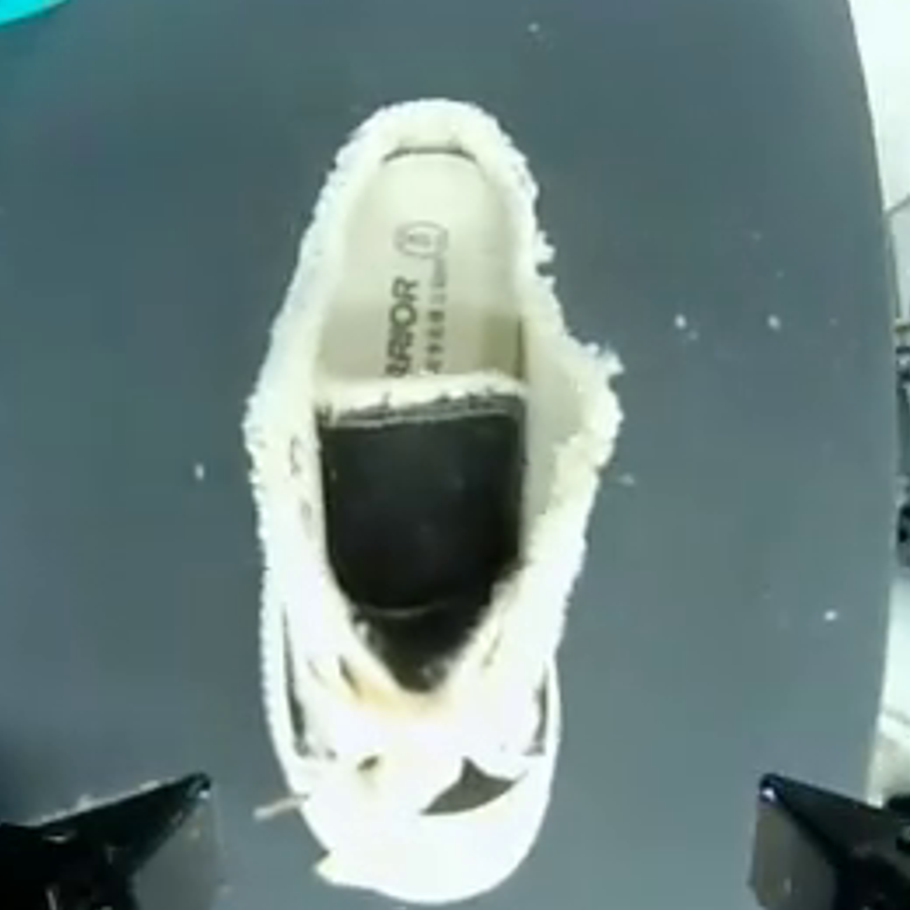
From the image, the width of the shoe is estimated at 77 mm.
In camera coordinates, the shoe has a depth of 200 mm.
